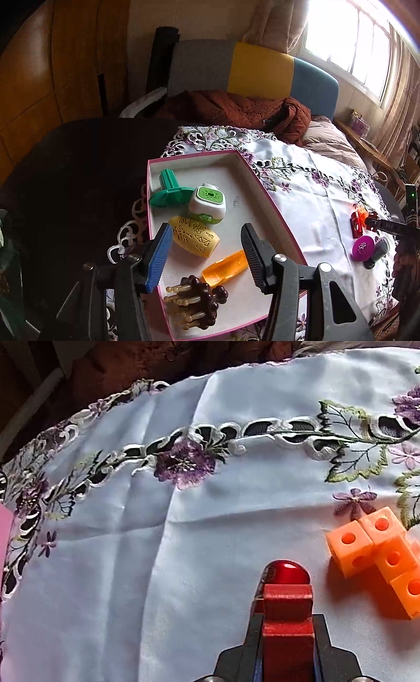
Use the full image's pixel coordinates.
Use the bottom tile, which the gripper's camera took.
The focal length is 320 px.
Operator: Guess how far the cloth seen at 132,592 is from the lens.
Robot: 20.7 centimeters.
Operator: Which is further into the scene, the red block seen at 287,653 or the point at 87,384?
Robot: The point at 87,384.
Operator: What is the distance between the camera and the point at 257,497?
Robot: 21.5 centimeters.
